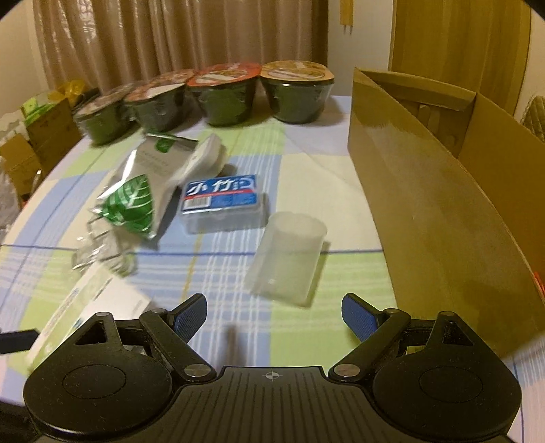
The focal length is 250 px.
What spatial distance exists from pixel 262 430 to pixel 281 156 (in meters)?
0.342

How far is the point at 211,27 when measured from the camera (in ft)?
3.199

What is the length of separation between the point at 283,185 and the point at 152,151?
164mm

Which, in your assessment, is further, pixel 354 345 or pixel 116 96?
pixel 116 96

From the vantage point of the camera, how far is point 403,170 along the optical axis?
171mm

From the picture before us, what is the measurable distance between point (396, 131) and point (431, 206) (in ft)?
0.245

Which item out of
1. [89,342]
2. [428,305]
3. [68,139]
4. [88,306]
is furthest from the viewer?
[68,139]

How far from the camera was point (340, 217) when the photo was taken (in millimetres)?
262

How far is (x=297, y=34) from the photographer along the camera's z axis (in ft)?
3.280

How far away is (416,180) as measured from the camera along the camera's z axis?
0.151 meters

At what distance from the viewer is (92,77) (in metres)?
1.066

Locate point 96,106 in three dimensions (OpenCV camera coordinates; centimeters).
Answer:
(-35.6, -26.5, 37.9)

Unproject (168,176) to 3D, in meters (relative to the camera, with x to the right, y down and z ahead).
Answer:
(-0.119, -0.070, 0.273)

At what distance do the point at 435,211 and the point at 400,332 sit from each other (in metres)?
0.090

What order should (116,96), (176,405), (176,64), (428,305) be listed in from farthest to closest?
(176,64) → (116,96) → (428,305) → (176,405)

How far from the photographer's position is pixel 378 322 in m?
0.091

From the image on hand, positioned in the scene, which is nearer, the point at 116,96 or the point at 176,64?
the point at 116,96

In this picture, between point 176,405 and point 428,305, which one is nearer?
point 176,405

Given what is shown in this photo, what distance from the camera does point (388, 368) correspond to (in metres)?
0.055

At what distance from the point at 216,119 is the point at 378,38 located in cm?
49.7

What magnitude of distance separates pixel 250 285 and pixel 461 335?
0.171 metres

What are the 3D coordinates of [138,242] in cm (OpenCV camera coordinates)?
(-14.6, 0.6, 25.4)

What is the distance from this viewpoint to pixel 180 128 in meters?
0.440
